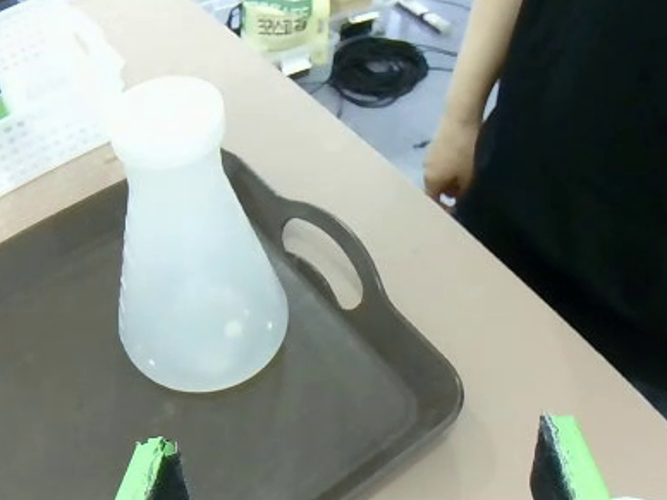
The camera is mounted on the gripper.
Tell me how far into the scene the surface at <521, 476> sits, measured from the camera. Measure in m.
I'd say 0.333 m.
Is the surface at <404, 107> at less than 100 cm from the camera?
no
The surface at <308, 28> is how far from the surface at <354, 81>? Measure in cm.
Estimated: 24.8 cm.
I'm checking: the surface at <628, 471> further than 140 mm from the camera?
yes
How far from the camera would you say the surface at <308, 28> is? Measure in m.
The depth is 1.843 m.
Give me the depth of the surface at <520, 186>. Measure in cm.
It's roughly 53.0 cm from the lens.
